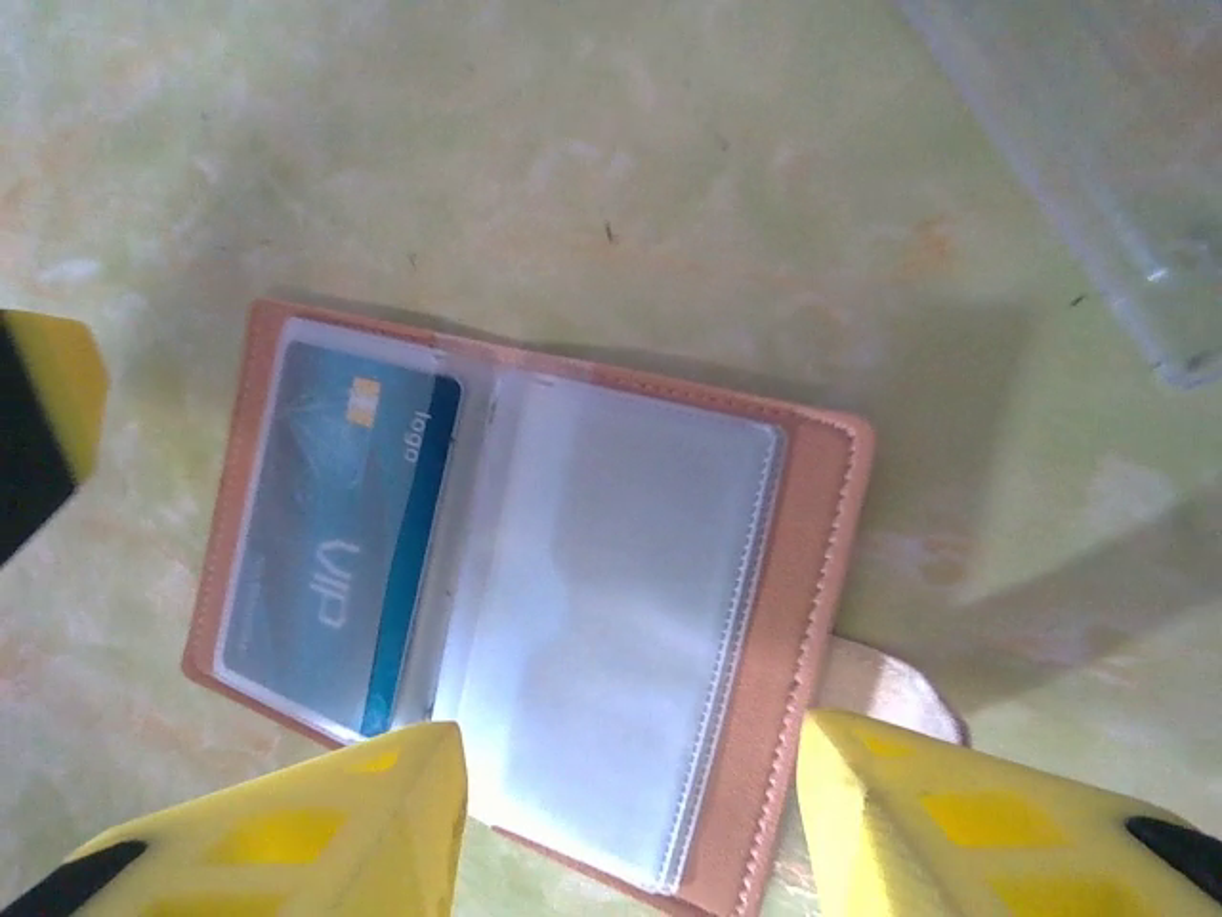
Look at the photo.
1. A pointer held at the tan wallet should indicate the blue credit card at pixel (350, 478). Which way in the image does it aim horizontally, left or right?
Left
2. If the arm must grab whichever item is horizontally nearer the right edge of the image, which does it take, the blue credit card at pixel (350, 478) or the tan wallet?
The tan wallet
